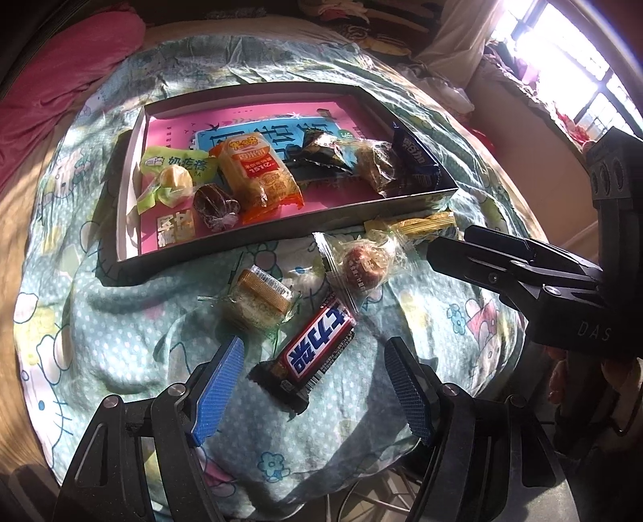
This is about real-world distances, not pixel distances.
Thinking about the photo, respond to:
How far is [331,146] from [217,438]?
0.796 ft

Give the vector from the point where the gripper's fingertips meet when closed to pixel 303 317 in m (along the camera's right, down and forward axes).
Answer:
(-0.009, -0.006, 0.036)

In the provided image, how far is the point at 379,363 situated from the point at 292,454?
88 millimetres

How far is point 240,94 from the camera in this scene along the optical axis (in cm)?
24.1

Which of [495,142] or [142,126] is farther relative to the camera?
[495,142]

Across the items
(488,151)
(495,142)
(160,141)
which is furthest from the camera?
(495,142)

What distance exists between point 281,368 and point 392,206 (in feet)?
0.493

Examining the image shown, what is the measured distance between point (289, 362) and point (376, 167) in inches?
6.69

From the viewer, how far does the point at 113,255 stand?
137mm

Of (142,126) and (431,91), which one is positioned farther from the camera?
(431,91)

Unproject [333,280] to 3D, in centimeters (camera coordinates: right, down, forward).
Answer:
(1.1, 0.3, 16.3)

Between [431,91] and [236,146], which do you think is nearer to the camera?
[236,146]

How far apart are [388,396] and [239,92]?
360mm

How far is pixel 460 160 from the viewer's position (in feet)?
1.004

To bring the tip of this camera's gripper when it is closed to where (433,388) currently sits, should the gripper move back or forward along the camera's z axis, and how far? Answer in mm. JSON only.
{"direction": "back", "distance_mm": 57}

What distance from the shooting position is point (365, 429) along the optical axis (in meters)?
0.150

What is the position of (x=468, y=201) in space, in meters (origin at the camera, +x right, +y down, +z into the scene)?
(0.204, -0.099, 0.277)

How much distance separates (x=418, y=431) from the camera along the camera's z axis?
0.067 metres

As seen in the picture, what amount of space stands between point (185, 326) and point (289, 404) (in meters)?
0.081

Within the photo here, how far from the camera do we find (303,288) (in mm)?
176

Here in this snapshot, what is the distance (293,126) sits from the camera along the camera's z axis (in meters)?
0.246

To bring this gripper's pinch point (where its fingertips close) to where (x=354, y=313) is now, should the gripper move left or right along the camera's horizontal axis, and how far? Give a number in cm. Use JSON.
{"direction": "right", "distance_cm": 2.5}

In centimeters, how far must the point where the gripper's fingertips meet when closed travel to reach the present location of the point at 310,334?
1.9

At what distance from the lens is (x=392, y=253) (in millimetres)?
170

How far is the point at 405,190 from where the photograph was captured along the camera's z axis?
20.1 cm

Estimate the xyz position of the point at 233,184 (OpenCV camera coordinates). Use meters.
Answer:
(-0.063, -0.069, 0.173)

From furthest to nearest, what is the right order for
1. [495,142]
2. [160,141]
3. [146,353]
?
[495,142] → [160,141] → [146,353]
